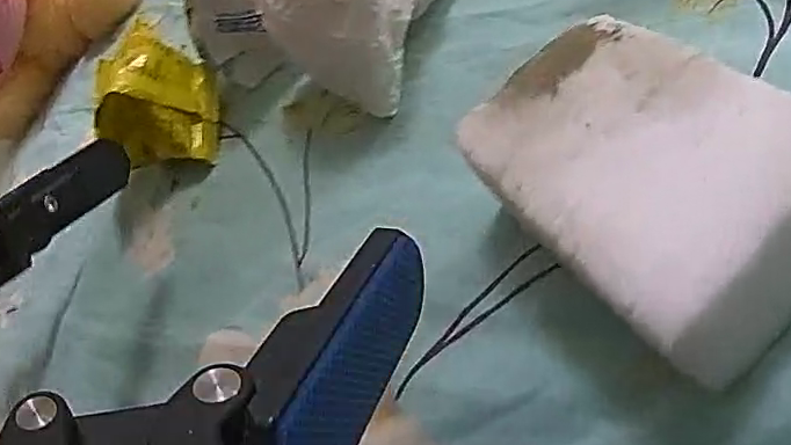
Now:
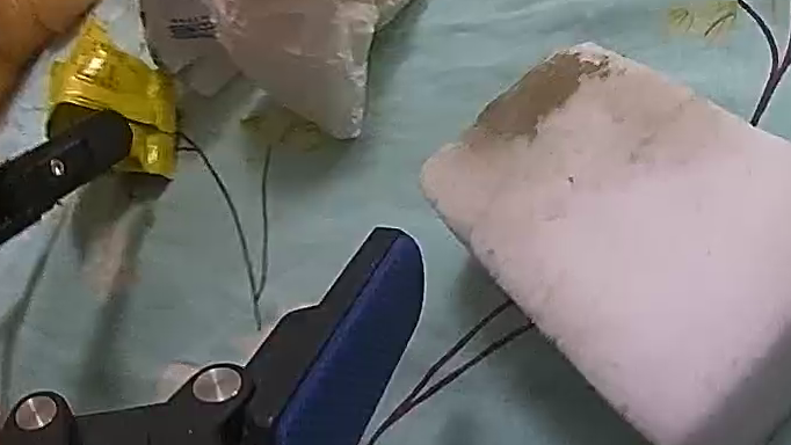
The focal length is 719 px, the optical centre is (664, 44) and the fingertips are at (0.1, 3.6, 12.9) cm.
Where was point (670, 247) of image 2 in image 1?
[673, 175]
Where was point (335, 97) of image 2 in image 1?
[375, 77]
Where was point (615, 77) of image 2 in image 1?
[627, 40]
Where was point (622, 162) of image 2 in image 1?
[632, 110]
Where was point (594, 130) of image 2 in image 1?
[608, 85]
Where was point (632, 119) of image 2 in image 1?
[641, 75]
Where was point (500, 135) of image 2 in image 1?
[526, 93]
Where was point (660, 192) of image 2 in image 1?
[665, 132]
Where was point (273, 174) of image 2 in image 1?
[314, 153]
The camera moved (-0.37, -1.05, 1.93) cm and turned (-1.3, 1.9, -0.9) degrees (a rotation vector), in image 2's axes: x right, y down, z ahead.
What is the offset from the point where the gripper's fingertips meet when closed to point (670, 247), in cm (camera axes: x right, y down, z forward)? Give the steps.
Same point in image 1: (673, 175)
Lens distortion: small
With the camera's turn undone = (673, 175) rotated by (1.3, -1.9, 0.9) degrees = (647, 158)
Shift in y = 158 − 247 = -89 px
Pixels from centre = 158 − 44 = 114 px
Depth = (focal length × move down − pixels from centre × move ahead) / shift = (719 × (-1.05) − 114 × 1.93) / (-89) = (-754.95 − 220.02) / (-89) = -974.97 / (-89) = 11.0 cm
Right of the camera = (x − centre x) × depth / focal length = (670 − 664) × 11.0 / 719 = 0.1 cm
Down from the camera = (y − centre y) × depth / focal length = (247 − 44) × 11.0 / 719 = 3.1 cm
From the fingertips = (right, down, depth) − fingertips = (0.1, 3.1, 11.0) − (0.1, 3.6, 12.9) = (0.0, -0.5, -1.9) cm
Between the fingers? yes
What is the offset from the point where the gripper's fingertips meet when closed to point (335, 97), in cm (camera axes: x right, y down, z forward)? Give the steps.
Same point in image 1: (375, 77)
Lens distortion: large, but it has little effect on this depth
With the camera's turn undone = (375, 77) rotated by (1.3, -1.9, 0.9) degrees = (347, 56)
Shift in y = 56 − 97 = -41 px
Pixels from centre = 56 − 44 = 12 px
Depth = (focal length × move down − pixels from centre × move ahead) / shift = (719 × (-1.05) − 12 × 1.93) / (-41) = (-754.95 − 23.16) / (-41) = -778.11 / (-41) = 19.0 cm
Right of the camera ≈ -9.4 cm
Down from the camera ≈ 1.5 cm
From the fingertips = (right, down, depth) − fingertips = (-9.4, 1.5, 19.0) − (0.1, 3.6, 12.9) = (-9.5, -2.1, 6.1) cm
Between the fingers? no
